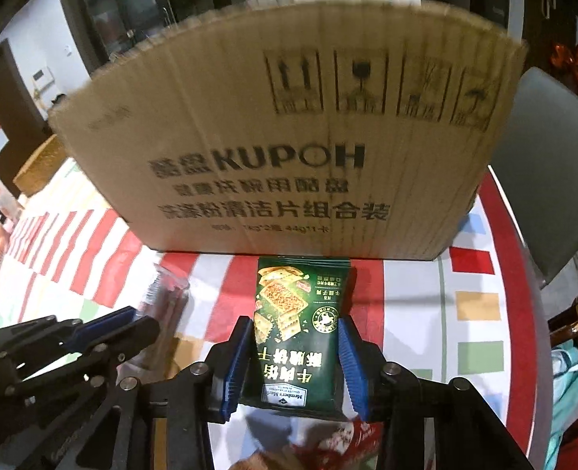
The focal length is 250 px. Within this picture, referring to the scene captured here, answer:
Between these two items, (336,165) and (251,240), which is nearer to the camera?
(336,165)

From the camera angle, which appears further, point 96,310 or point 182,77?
point 96,310

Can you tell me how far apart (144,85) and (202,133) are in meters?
0.034

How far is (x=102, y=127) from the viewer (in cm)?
8.6

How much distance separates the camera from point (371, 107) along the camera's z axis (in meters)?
0.073

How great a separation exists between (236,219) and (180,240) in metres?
0.060

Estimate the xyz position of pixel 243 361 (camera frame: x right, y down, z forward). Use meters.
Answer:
(-0.019, 0.052, 0.091)

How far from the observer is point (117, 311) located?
126mm

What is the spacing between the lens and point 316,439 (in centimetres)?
10.2

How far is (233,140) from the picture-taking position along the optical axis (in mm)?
93

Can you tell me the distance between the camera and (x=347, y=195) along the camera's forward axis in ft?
0.368

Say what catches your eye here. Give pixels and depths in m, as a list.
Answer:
- green cracker pack [294,332]: 0.110 m
- red packet [342,440]: 0.087 m

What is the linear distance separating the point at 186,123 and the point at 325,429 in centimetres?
16.7

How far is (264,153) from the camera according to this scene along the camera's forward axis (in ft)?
0.321

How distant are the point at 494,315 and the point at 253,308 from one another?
0.562 feet

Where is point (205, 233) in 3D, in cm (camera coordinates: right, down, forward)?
(-5.6, -0.1, 15.9)

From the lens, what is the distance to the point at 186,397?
5.8 centimetres

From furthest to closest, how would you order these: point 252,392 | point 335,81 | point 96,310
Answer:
point 96,310 > point 252,392 > point 335,81
